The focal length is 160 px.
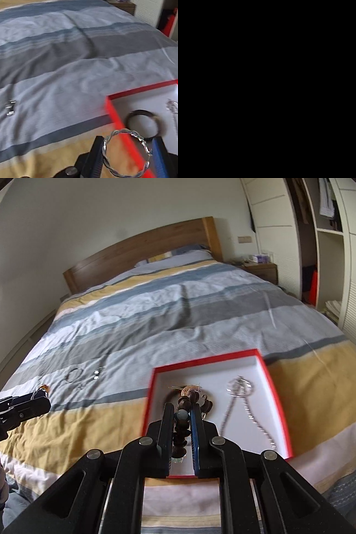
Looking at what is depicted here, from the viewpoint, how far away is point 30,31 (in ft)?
2.078

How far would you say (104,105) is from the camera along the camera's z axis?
34.9 centimetres

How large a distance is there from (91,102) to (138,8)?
1703 mm

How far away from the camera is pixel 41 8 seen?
3.073 feet

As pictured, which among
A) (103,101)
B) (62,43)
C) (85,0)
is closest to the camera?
(103,101)

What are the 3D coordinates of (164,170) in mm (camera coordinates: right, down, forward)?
(39, 45, 73)

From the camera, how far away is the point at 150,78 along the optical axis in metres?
0.417

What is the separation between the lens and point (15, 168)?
0.237 m

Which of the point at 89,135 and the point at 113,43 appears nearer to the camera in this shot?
the point at 89,135

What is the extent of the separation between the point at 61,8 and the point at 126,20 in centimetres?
43.2

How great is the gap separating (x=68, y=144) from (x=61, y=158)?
1.20 inches

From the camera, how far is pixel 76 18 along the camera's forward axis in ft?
2.512

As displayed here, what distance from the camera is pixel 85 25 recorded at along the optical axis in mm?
691

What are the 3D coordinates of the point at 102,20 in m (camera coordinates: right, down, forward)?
(0.052, -0.343, 0.756)

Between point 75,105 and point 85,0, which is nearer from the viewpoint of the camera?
point 75,105

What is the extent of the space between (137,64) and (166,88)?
0.407ft

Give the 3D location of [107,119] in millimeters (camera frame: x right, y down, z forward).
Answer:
(38, 62, 324)

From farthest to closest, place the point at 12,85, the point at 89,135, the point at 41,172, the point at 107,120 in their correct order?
the point at 12,85, the point at 107,120, the point at 89,135, the point at 41,172

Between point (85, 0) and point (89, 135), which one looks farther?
point (85, 0)

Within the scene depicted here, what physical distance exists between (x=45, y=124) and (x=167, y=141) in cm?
24.6

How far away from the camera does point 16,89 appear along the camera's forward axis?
0.382 meters

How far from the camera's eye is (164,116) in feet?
1.085

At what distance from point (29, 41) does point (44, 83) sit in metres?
0.258
